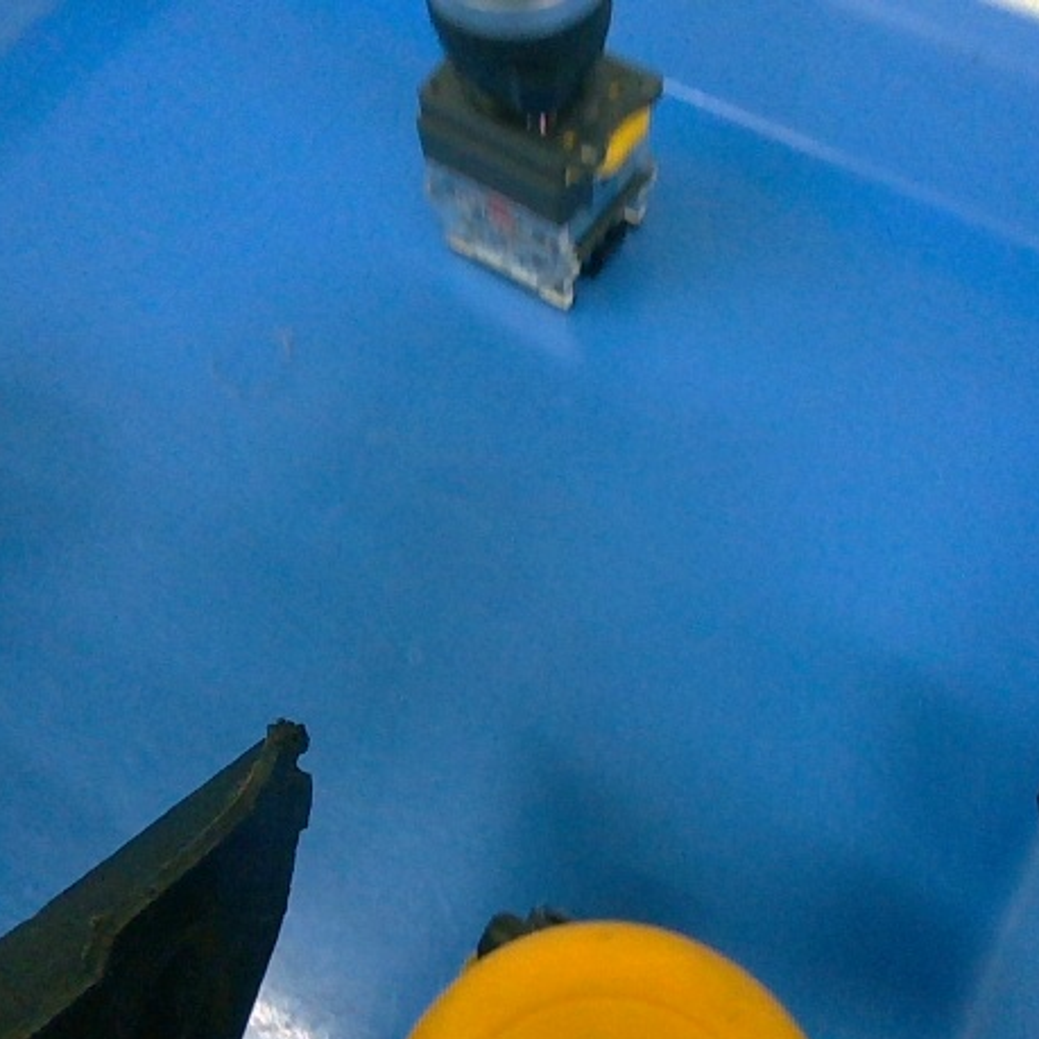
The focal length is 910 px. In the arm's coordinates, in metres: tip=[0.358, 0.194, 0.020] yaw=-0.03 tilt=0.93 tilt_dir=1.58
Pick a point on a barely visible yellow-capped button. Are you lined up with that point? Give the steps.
Barely visible yellow-capped button: at (591, 1001)
Going straight down, the gripper lands at: (659, 827)
Error right in the image ≈ -0.007 m
Error up in the image ≈ -0.022 m
Image right, in the arm's axes = (cos(yaw), sin(yaw)) = (cos(-0.03), sin(-0.03)) = (1.000, -0.030)
Image up, in the arm's axes = (-sin(yaw), cos(yaw)) = (0.030, 1.000)
Move = error right × image right + error up × image up = -0.007 × (1.000, -0.030) + (-0.022) × (0.030, 1.000) = (-0.008, -0.022) m
New position = tip + move = (0.358, 0.194) + (-0.008, -0.022) = (0.350, 0.172) m
Length of the move = √((-0.008)² + (-0.022)²) = 0.023 m
Lined up (within 0.02 m)? 0.023 ≥ 0.02, so no
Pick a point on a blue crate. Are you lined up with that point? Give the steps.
Blue crate: at (698, 600)
Going straight down, the gripper lands at: (659, 827)
Error right in the image ≈ 0.008 m
Error up in the image ≈ 0.039 m
Image right, in the arm's axes = (cos(yaw), sin(yaw)) = (cos(-0.03), sin(-0.03)) = (1.000, -0.030)
Image up, in the arm's axes = (-sin(yaw), cos(yaw)) = (0.030, 1.000)
Move = error right × image right + error up × image up = 0.008 × (1.000, -0.030) + 0.039 × (0.030, 1.000) = (0.009, 0.039) m
New position = tip + move = (0.358, 0.194) + (0.009, 0.039) = (0.367, 0.233) m
Length of the move = √(0.009² + 0.039²) = 0.040 m
Lined up (within 0.02 m)? 0.040 ≥ 0.02, so no
